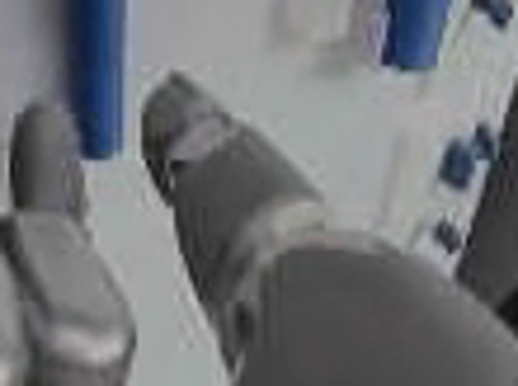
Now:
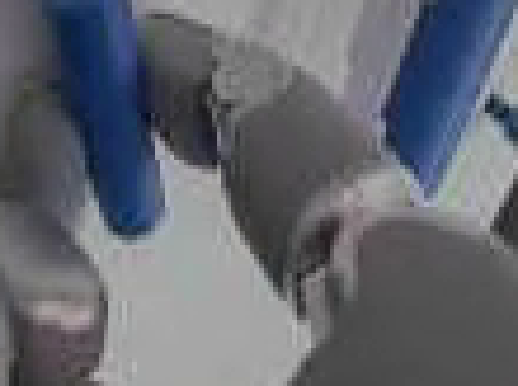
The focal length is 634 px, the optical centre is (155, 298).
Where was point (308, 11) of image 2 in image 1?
out of view
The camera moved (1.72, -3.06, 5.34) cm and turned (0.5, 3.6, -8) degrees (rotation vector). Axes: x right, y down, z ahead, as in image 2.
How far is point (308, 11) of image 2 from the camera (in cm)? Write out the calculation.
In image 1: out of view, so can't triangulate
Depth ≈ 14.8 cm
